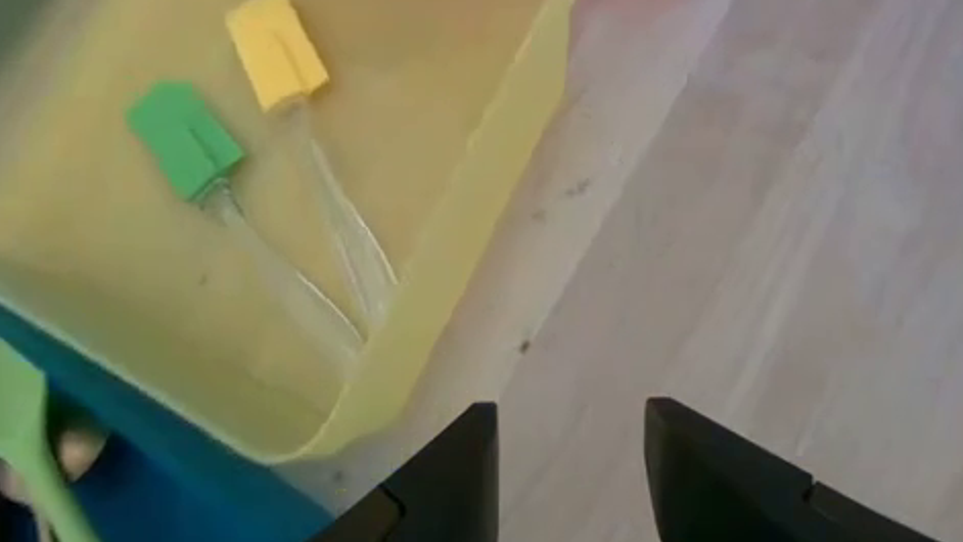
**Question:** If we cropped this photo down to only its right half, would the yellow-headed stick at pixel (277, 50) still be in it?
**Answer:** No.

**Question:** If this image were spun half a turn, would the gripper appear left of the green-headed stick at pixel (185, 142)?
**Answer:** Yes.

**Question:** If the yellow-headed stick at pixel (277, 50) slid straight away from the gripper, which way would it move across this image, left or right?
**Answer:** Left.

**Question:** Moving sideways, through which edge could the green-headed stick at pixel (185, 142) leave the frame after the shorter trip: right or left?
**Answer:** Left.

